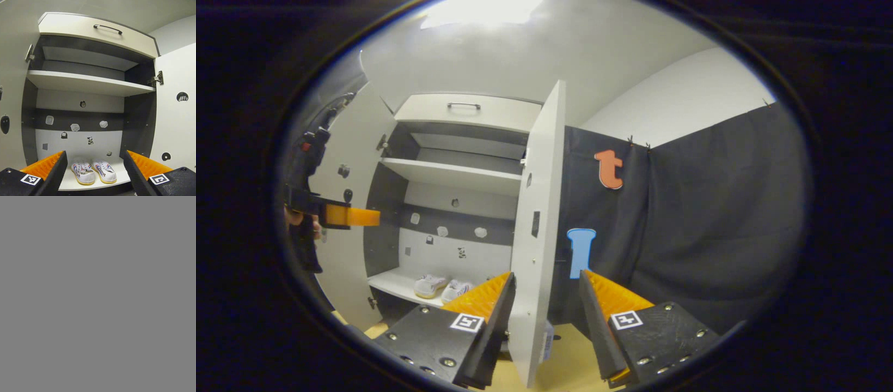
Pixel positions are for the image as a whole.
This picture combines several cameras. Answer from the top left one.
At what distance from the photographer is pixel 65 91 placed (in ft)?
1.811

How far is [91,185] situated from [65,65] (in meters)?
0.658

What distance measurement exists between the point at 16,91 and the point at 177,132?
49.6cm

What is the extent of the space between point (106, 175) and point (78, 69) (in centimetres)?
59.8

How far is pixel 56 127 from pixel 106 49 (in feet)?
1.542

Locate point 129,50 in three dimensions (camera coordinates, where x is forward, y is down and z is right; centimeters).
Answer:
(39.8, -22.0, 12.5)

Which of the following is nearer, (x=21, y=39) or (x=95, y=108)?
(x=21, y=39)

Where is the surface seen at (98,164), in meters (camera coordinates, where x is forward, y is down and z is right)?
(0.438, 0.355, 0.003)

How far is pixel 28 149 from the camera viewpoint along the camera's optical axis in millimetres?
311

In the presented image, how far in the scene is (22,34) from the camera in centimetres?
17.2

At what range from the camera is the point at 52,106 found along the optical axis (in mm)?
520

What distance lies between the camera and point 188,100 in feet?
0.898

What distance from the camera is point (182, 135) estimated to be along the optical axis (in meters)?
0.268

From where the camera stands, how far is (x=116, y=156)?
0.611 metres

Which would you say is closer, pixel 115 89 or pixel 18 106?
pixel 18 106

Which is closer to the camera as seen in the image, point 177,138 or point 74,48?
point 177,138

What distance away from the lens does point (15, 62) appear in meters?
0.188
